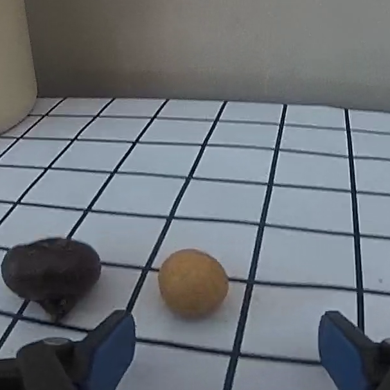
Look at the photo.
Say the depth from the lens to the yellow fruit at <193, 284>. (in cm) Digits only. 17.7
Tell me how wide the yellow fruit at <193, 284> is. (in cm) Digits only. 2.8
